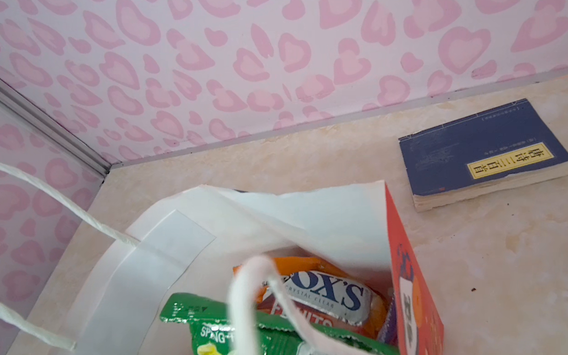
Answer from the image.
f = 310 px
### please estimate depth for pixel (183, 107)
Pixel (183, 107) is at a depth of 69.6cm.

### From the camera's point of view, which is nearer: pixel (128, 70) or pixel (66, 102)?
Between pixel (128, 70) and pixel (66, 102), the one closer to the camera is pixel (128, 70).

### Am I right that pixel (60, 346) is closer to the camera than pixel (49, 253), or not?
yes

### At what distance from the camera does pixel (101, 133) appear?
Along the camera's viewing axis, pixel (101, 133) is 82.5cm out.

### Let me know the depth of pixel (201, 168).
The image puts pixel (201, 168) at a depth of 69.2cm.

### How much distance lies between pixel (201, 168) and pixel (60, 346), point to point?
The real-world distance between pixel (201, 168) and pixel (60, 346) is approximately 52.4cm.

